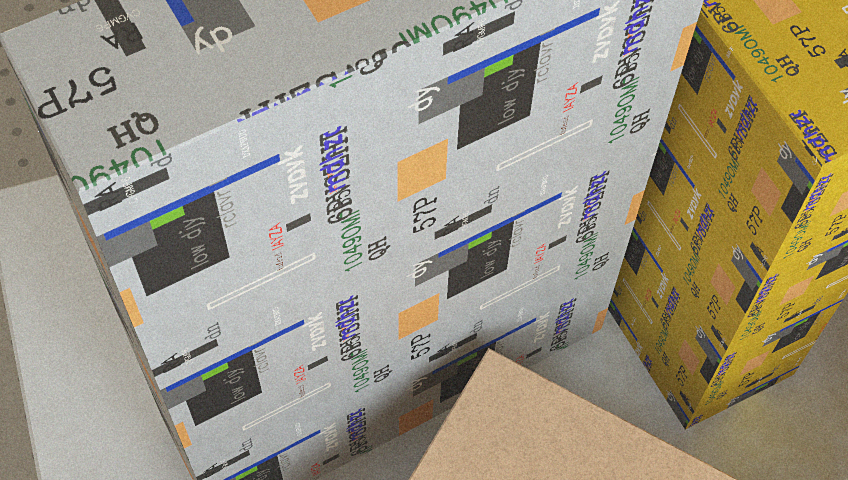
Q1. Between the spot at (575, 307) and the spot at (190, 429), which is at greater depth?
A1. the spot at (575, 307)

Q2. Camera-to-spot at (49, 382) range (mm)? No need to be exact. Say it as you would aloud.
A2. six hundred twenty-nine millimetres

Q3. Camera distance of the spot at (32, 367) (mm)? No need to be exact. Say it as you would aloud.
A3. six hundred thirty-two millimetres

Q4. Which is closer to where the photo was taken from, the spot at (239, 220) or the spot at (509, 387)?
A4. the spot at (239, 220)

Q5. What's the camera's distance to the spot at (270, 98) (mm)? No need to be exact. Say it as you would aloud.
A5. three hundred fifty-one millimetres

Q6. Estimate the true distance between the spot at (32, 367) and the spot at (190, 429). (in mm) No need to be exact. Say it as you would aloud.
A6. one hundred seventy-five millimetres

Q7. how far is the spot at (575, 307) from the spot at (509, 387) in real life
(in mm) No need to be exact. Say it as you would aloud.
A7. seventy-nine millimetres

